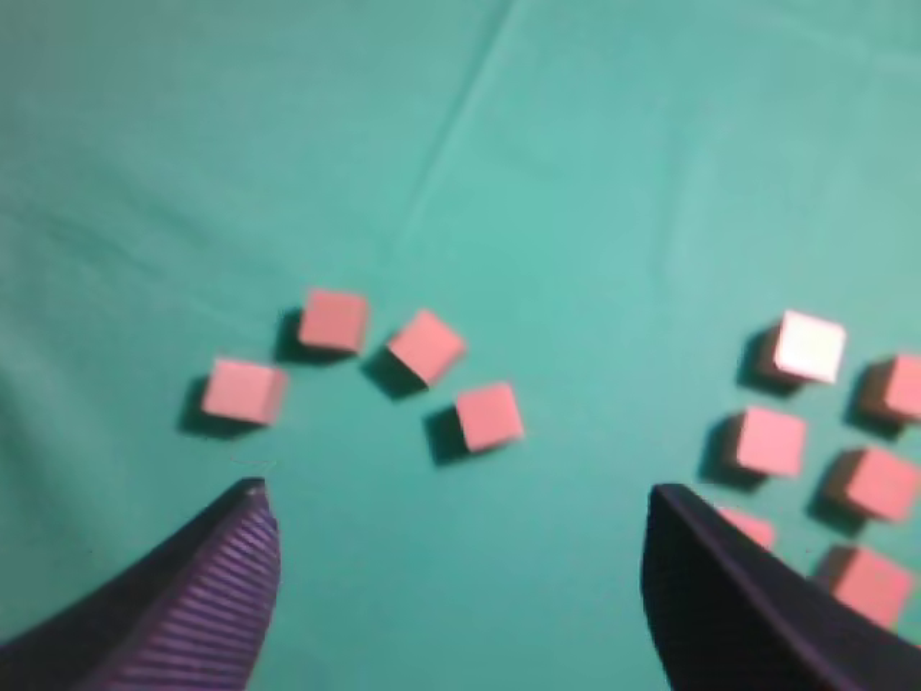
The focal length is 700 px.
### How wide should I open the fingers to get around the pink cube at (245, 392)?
0.038 metres

